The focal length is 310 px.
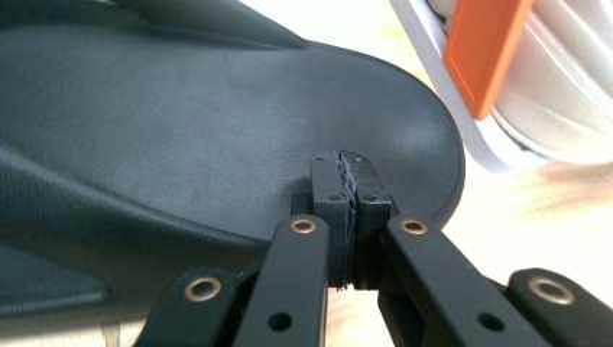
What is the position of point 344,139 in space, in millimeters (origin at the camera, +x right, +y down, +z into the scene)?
(16, -14, 132)

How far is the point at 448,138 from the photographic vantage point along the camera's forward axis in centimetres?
14.9

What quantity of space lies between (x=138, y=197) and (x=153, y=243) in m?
0.019

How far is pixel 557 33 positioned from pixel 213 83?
14.0cm

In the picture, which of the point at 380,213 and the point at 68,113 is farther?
the point at 68,113

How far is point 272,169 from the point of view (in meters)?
0.115

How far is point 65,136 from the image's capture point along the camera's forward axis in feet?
0.318

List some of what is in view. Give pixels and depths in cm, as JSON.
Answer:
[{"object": "black sandal", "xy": [179, 130], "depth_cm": 11.0}]

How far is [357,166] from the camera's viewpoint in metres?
0.102

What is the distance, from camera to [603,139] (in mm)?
132

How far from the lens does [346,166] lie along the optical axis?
103 mm

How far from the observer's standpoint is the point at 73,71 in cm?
10.4

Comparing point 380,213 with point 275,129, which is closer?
point 380,213

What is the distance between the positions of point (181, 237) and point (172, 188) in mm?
21

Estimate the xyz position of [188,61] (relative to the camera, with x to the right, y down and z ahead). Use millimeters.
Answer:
(-47, -44, 124)

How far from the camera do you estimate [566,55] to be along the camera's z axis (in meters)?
0.126

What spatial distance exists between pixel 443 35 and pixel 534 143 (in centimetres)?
7.3

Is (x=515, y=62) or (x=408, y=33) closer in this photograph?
(x=515, y=62)
